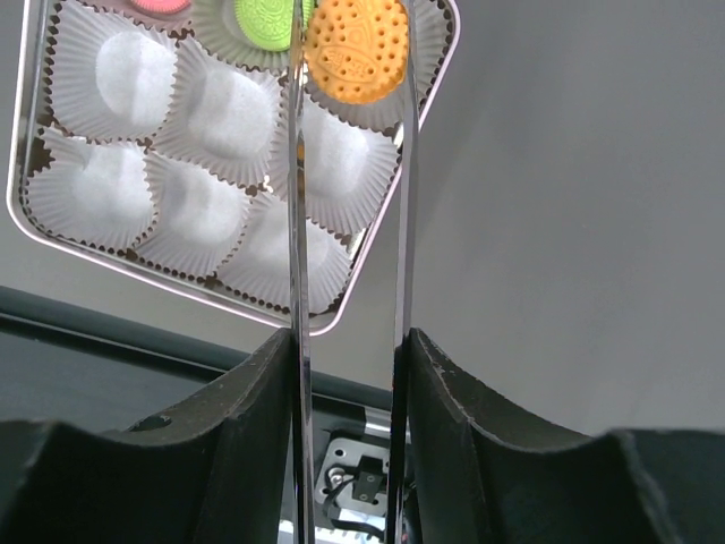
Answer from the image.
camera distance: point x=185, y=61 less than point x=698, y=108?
yes

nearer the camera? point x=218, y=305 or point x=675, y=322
Point x=218, y=305, I think.

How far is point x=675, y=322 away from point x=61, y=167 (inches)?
The distance is about 15.7 inches.

